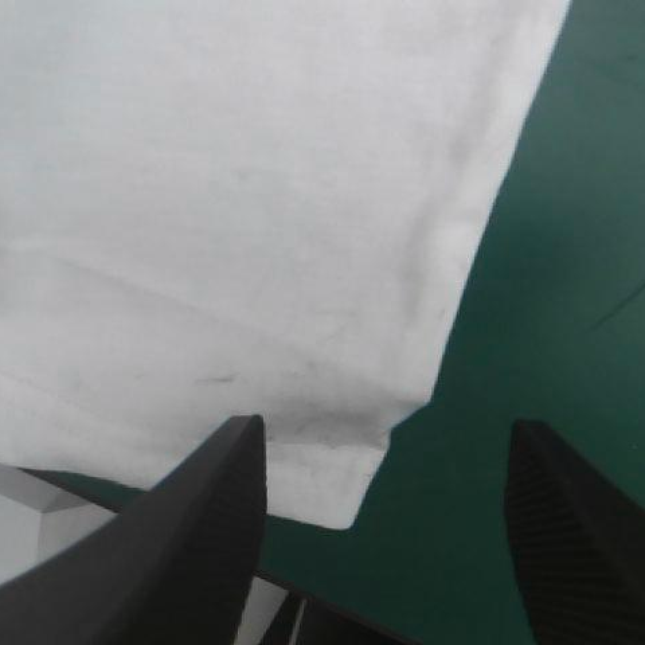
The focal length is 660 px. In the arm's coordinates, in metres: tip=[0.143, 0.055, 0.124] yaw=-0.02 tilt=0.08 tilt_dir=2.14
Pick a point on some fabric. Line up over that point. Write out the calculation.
Fabric: pixel (221, 204)
Going straight down, the gripper lands at: (393, 362)
Gap right in the image ≈ -0.042 m
Gap up in the image ≈ 0.039 m
Image right, in the arm's axes = (cos(yaw), sin(yaw)) = (cos(-0.02), sin(-0.02)) = (1.000, -0.020)
Image up, in the arm's axes = (-sin(yaw), cos(yaw)) = (0.020, 1.000)
Move = gap right · image right + gap up · image up = -0.042 · (1.000, -0.020) + 0.039 · (0.020, 1.000) = (-0.041, 0.040) m
Target = tip + move = (0.143, 0.055) + (-0.041, 0.040) = (0.102, 0.095) m
Length of the move = √((-0.041)² + 0.040²) = 0.057 m
Already lined up (within 0.02 m)? 0.057 ≥ 0.02, so no
